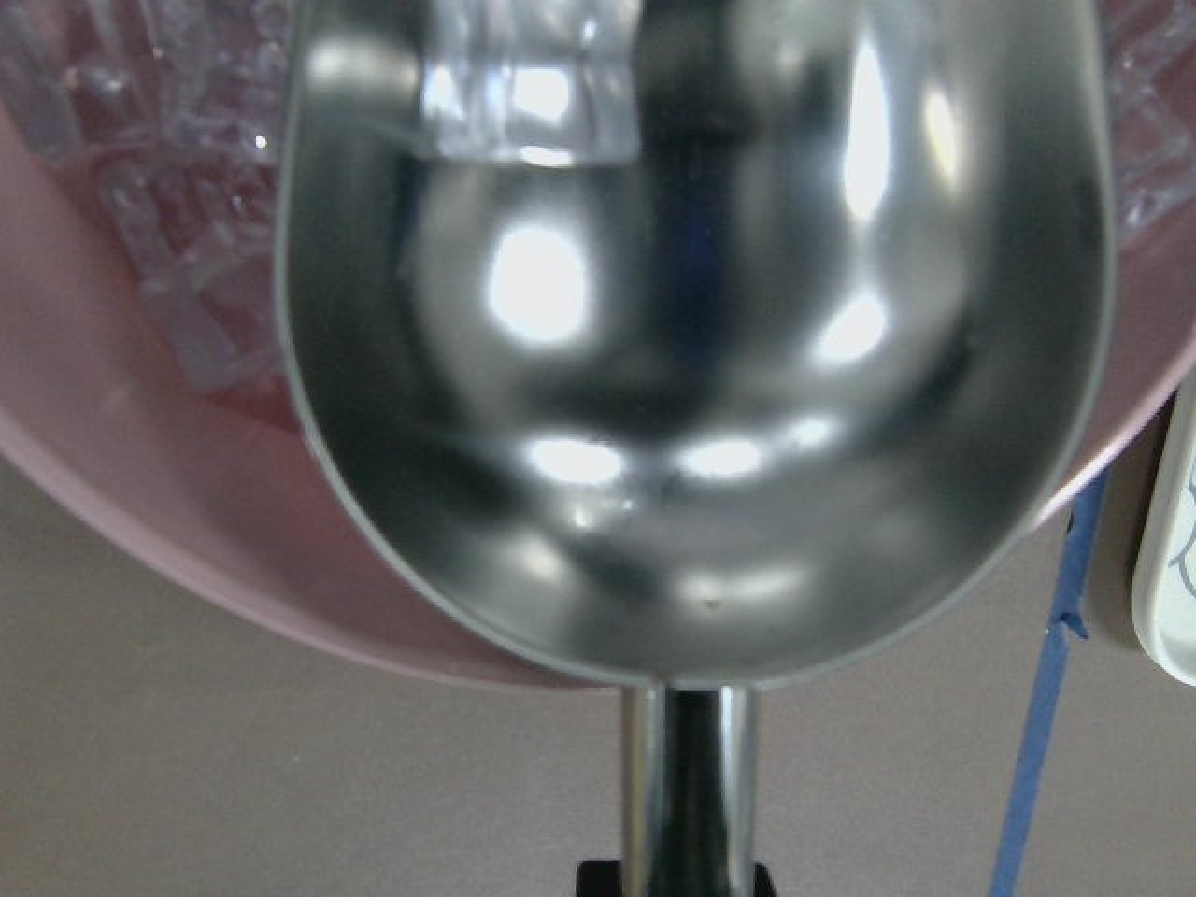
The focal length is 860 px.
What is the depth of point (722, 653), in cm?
10.4
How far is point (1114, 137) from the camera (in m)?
0.136
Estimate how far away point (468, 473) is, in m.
0.106
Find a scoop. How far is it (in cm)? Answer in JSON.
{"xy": [696, 378], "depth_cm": 11.1}
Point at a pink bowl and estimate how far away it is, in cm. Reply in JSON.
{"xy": [210, 494], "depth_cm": 11.6}
